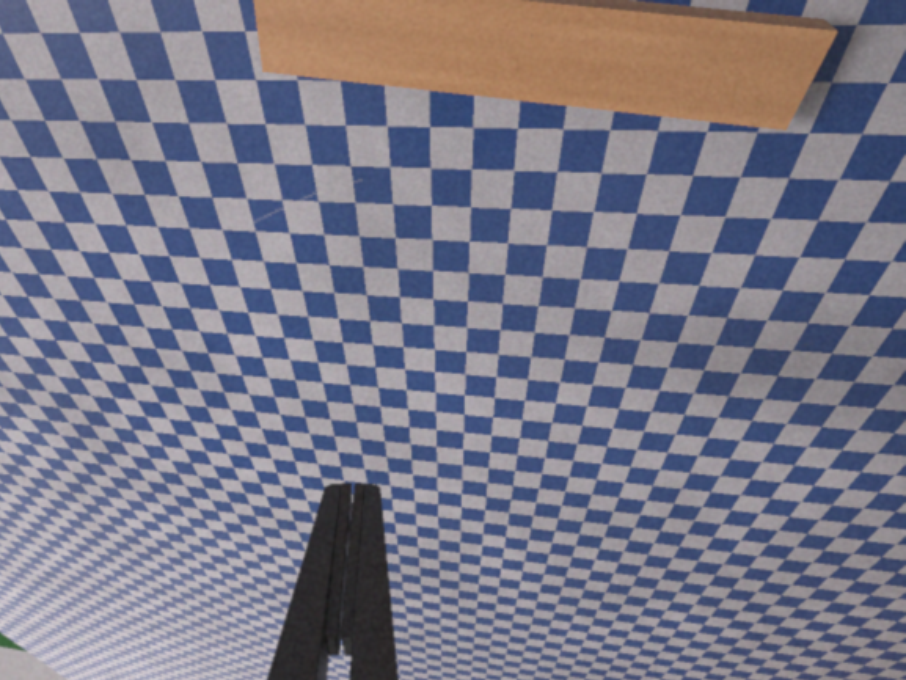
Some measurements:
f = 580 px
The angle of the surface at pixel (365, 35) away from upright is 90 deg.
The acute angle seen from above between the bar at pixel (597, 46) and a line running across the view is 6 deg.
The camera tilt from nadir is 42 deg.
